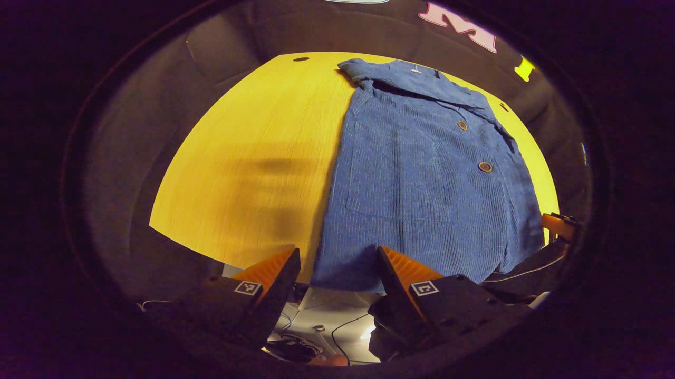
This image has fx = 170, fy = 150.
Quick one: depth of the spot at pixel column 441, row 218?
6.1 in
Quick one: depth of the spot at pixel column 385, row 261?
4.6 in
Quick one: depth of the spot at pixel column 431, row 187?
6.8 in
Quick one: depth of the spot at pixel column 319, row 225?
6.2 in
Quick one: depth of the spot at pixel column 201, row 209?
6.4 in
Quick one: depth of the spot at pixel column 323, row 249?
5.7 in
